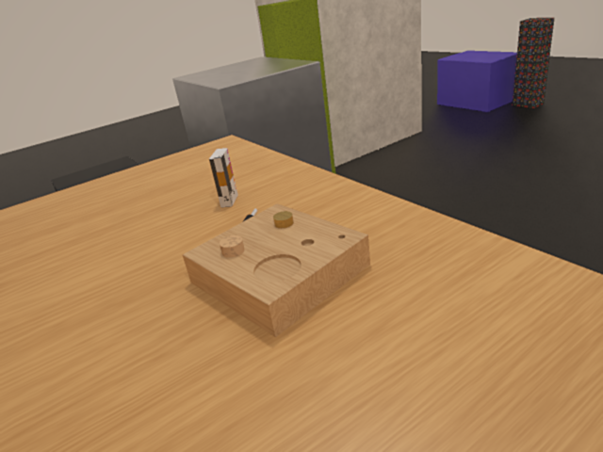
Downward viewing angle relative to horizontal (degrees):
29 degrees
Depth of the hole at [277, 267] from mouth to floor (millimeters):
3mm
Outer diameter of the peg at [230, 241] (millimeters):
18mm
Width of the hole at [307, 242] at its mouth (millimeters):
10mm
